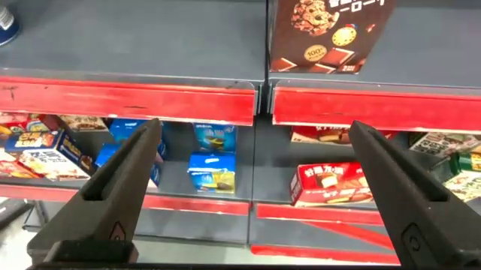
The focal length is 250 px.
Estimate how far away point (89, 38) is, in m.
0.284
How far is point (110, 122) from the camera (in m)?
0.656
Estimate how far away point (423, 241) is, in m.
0.074
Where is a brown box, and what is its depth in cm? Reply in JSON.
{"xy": [330, 34], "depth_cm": 20.2}
